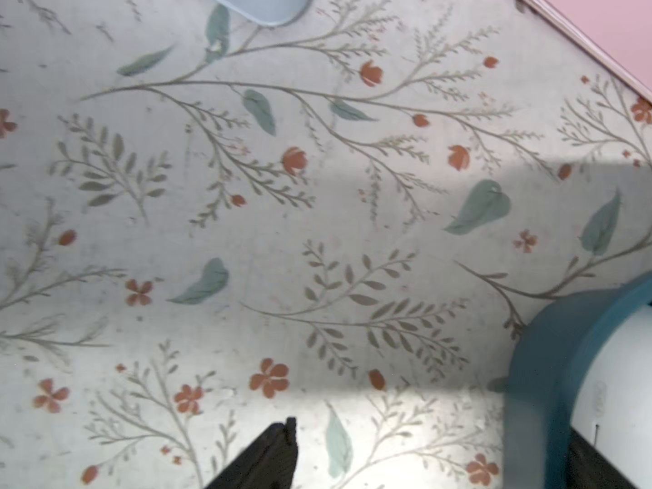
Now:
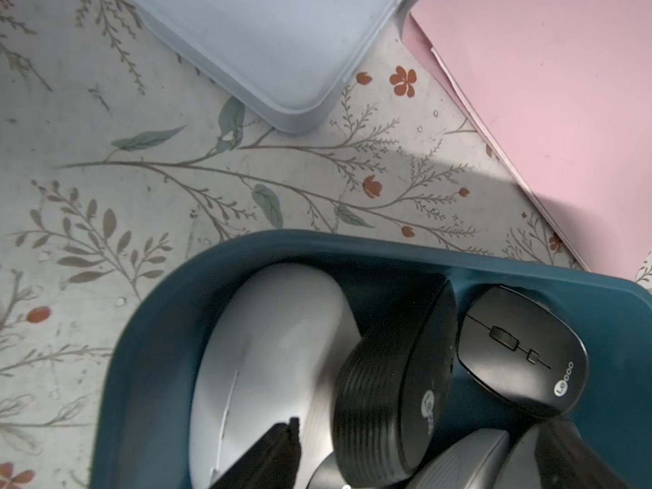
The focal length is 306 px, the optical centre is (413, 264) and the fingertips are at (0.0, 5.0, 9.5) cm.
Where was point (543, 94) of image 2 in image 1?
out of view
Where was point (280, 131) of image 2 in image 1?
[266, 28]
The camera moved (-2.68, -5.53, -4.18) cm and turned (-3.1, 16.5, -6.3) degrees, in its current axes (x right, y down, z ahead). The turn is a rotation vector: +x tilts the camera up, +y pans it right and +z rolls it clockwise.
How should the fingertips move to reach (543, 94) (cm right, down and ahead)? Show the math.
Same point in image 1: out of view, so can't triangulate
Depth ≈ 19.3 cm
Right of the camera ≈ 8.2 cm
Down from the camera ≈ -10.1 cm
From the fingertips = (right, down, depth) - fingertips = (8.2, -10.1, 19.3) - (0.0, 5.0, 9.5) = (8.2, -15.1, 9.8) cm
Is that point where the fingertips would close? no
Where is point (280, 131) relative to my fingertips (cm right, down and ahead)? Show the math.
Same point in image 1: (266, 28)
Lens distortion: small
Without the rotation = (266, 28) rotated by (3.1, -16.5, 6.3) degrees = (162, -77)
Disparity in y = -77 - 131 = -208 px
Pixels from centre = -77 - 264 = -341 px
Depth = (focal length × move down - pixels from centre × move ahead) / disparity = (306 × (-5.53) - (-341) × (-4.18)) / (-208) = (-1692.18 - 1425.38) / (-208) = -3117.56 / (-208) = 15.0 cm
Right of the camera ≈ -6.5 cm
Down from the camera ≈ -6.1 cm
From the fingertips = (right, down, depth) - fingertips = (-6.5, -6.1, 15.0) - (0.0, 5.0, 9.5) = (-6.5, -11.1, 5.5) cm
Is that point where the fingertips would close? no
